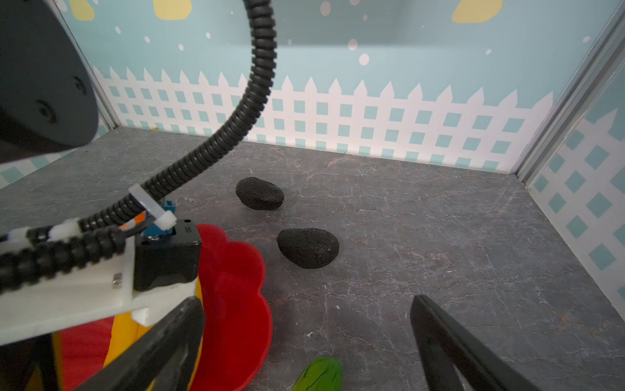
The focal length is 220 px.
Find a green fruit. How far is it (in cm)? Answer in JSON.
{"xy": [322, 375], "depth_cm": 20.9}
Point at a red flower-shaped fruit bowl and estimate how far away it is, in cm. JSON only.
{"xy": [239, 325], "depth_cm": 25.9}
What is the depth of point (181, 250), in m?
0.121
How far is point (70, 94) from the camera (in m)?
0.080
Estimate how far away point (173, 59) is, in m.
0.585
